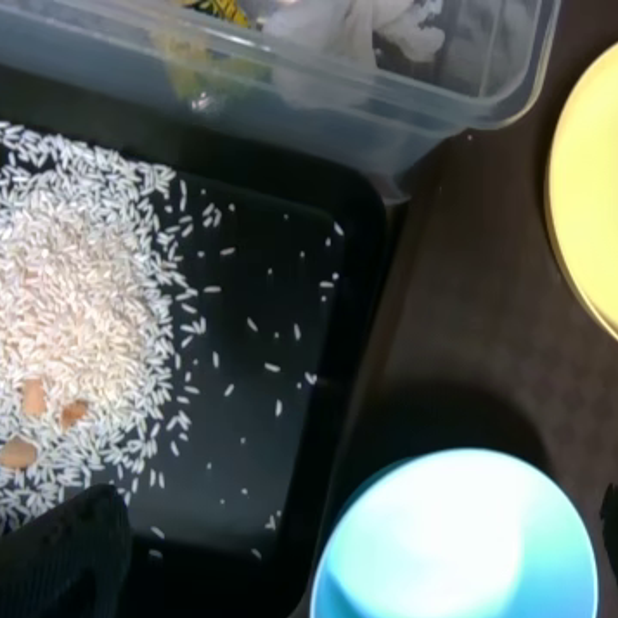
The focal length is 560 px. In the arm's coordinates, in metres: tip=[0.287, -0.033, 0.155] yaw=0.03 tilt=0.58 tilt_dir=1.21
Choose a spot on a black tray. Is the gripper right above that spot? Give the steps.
Black tray: pixel (298, 435)
Where the gripper would land: (273, 416)
Gap right in the picture ≈ 0.011 m
Gap up in the picture ≈ -0.009 m
Picture right, in the arm's axes = (cos(yaw), sin(yaw)) = (cos(0.03), sin(0.03)) = (1.000, 0.030)
Picture up, in the arm's axes = (-sin(yaw), cos(yaw)) = (-0.030, 1.000)
Move = gap right × picture right + gap up × picture up = 0.011 × (1.000, 0.030) + (-0.009) × (-0.030, 1.000) = (0.011, -0.009) m
New position = tip + move = (0.287, -0.033) + (0.011, -0.009) = (0.298, -0.042) m
Distance to move = √(0.011² + (-0.009)²) = 0.014 m
Lined up (within 0.02 m)? 0.014 < 0.02, so yes
